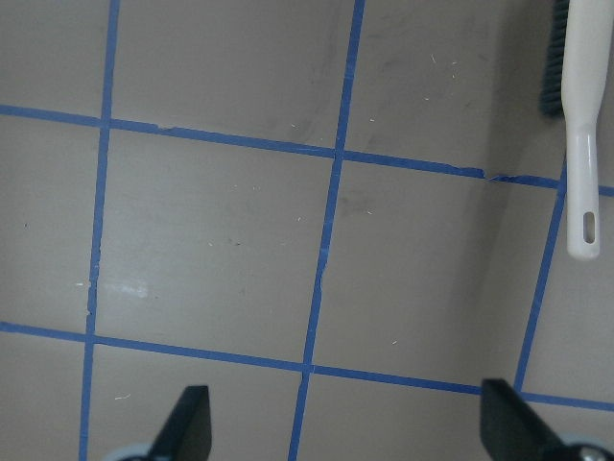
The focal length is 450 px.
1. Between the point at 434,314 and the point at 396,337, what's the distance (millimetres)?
48
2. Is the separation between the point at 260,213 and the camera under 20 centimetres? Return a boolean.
false
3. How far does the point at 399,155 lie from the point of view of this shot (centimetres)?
45.9
